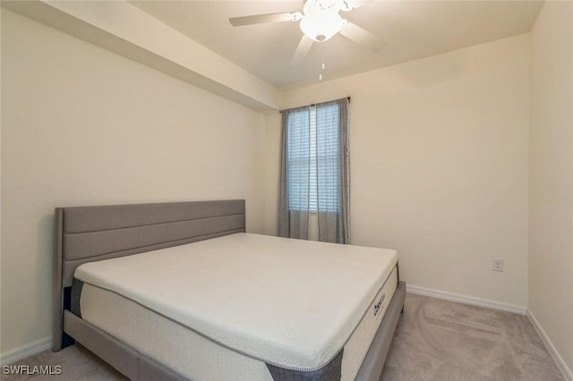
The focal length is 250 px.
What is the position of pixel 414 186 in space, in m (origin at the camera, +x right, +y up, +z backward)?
(1.44, 0.05, -2.80)

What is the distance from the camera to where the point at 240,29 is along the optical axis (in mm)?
2273

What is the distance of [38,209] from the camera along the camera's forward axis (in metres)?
1.74

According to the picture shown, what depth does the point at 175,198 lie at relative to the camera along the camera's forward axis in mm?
2648

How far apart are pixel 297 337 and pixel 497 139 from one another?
106 inches

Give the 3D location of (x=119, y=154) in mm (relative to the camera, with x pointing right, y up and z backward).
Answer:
(-1482, 322, -2195)

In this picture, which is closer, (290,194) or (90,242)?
(90,242)

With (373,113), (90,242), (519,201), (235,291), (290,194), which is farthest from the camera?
(290,194)

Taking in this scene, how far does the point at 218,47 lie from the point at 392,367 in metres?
3.17

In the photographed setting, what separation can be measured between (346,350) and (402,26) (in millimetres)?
2591

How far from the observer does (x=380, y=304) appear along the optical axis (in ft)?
5.19

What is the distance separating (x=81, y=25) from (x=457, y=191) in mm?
3566

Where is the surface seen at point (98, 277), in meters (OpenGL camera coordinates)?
(-1.20, -0.55, -1.57)

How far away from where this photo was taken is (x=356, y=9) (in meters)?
2.02

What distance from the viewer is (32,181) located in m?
1.72

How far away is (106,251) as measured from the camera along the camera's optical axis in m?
1.96

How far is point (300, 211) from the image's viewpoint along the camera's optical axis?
350 centimetres

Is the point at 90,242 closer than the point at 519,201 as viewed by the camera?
Yes

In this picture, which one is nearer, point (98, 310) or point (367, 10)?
point (98, 310)

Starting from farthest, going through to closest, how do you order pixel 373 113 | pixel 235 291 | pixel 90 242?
pixel 373 113 > pixel 90 242 > pixel 235 291

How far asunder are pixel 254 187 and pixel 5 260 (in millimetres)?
2581

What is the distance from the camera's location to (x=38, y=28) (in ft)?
5.73

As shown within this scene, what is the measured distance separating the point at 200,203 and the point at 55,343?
5.03 feet
